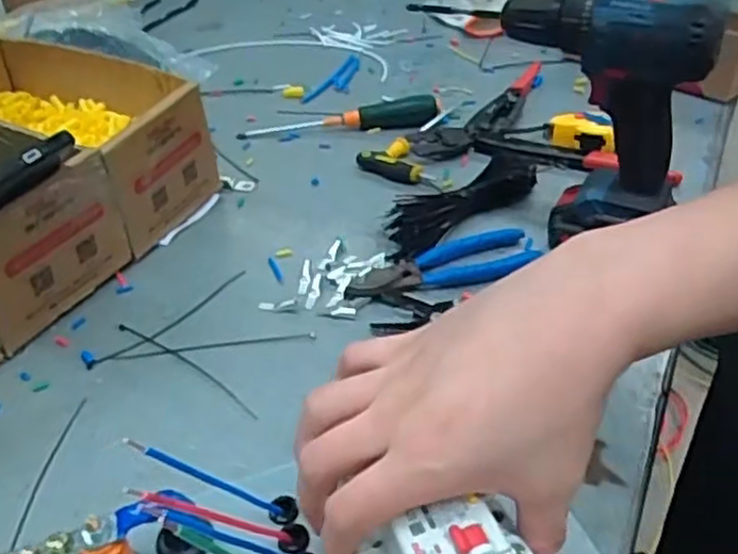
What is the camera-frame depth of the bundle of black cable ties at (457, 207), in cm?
66.3
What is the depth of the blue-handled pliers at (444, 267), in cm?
59.4
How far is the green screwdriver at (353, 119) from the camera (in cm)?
82.3
